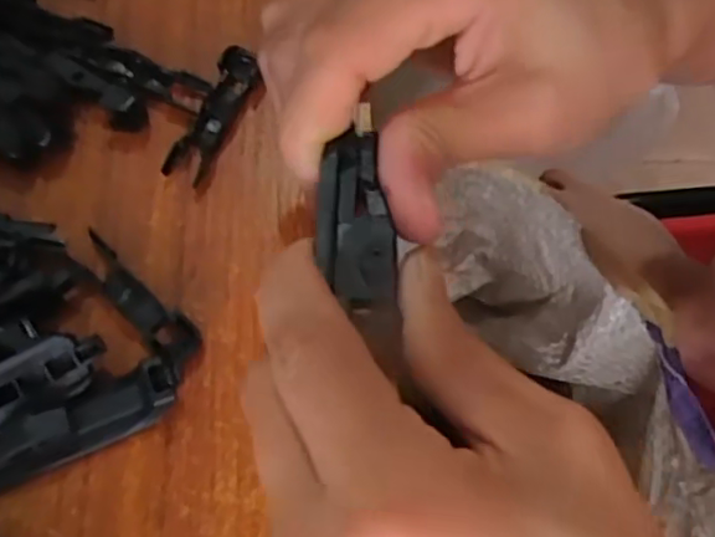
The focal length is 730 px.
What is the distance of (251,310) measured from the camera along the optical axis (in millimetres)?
239

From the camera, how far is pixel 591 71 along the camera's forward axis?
0.177 m

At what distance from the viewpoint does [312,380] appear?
13.0cm

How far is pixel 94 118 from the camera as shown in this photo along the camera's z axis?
0.264 meters

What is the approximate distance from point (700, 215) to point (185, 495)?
1.234 ft

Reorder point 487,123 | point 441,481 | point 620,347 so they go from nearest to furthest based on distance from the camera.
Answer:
point 441,481, point 487,123, point 620,347

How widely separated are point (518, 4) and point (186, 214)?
0.448 feet

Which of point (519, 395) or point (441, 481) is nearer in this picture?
point (441, 481)

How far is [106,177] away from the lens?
255 mm

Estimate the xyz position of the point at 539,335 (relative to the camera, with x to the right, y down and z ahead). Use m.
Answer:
(0.087, 0.032, 0.348)

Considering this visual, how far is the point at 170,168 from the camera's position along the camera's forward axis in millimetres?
253

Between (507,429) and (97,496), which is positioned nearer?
(507,429)

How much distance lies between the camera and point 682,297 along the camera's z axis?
376 millimetres

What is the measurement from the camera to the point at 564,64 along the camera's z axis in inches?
6.77

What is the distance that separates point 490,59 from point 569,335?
19.5 centimetres

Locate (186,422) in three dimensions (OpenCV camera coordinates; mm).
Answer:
(-53, 47, 226)

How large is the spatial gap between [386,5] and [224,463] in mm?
140

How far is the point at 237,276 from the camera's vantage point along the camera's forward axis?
0.800 ft

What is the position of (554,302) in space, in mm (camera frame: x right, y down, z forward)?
(96, 17, 358)

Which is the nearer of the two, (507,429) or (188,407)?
(507,429)

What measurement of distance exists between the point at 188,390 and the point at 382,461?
0.127 m

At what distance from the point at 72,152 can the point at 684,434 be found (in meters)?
0.225

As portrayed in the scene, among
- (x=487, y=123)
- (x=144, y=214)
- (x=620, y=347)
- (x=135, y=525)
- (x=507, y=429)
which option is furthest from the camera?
(x=620, y=347)
